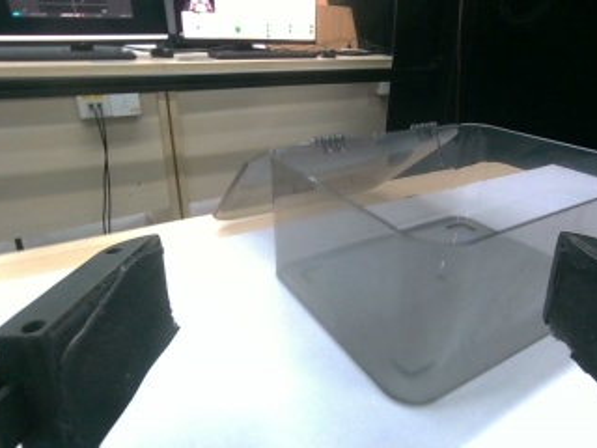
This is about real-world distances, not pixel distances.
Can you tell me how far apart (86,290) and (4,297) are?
28.5 centimetres

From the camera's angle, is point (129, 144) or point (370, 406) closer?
point (370, 406)

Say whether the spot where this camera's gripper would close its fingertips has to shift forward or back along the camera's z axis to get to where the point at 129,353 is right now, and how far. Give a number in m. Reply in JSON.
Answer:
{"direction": "back", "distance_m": 0.035}

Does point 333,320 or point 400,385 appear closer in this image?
point 400,385

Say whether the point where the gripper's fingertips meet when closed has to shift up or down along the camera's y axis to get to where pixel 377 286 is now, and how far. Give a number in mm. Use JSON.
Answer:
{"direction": "down", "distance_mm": 23}

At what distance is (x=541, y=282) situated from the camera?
0.722 feet

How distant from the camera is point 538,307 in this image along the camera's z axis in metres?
0.229

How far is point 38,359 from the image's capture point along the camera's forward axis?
58mm

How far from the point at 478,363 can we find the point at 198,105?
1.352 m

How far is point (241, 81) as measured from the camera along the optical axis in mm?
1065

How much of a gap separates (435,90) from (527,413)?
54.24 inches

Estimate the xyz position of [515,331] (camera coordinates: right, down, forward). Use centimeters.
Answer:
(12.9, 6.4, 23.4)

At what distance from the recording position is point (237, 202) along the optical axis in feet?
1.251

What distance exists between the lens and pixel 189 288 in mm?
303

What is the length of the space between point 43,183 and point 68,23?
1.941 feet

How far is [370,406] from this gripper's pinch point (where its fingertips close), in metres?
0.133

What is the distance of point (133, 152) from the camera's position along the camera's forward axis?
134.1 cm

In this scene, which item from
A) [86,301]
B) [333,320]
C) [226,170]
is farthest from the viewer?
[226,170]

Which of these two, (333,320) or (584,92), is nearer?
(333,320)

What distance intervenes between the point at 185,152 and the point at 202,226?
108.8cm

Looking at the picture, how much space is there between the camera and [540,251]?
0.683 feet

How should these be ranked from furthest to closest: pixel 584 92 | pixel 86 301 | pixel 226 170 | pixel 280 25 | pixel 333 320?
1. pixel 280 25
2. pixel 226 170
3. pixel 584 92
4. pixel 333 320
5. pixel 86 301

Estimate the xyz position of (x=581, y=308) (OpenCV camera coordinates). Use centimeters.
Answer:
(5.9, 1.8, 8.1)

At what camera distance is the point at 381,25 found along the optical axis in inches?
74.46

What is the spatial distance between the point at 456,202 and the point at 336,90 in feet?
4.342

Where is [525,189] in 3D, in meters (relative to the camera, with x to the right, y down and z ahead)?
(0.201, -0.031, 0.350)

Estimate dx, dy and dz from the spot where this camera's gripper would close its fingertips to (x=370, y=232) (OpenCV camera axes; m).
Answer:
(0.020, -0.004, 0.081)
